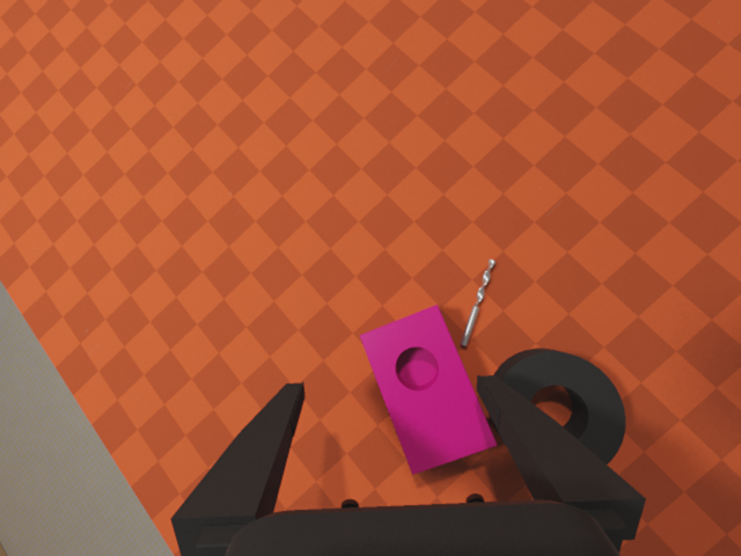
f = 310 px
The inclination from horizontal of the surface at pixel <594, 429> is 0°.
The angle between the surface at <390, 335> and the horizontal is 0°.
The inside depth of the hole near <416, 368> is 1.3cm.
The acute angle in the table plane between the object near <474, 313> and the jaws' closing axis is 68°.
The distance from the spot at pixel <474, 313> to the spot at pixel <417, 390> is 6.3cm.
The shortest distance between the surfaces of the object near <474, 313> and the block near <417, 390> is 0.5cm.
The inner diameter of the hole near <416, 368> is 2.6cm.
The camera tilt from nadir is 10°.
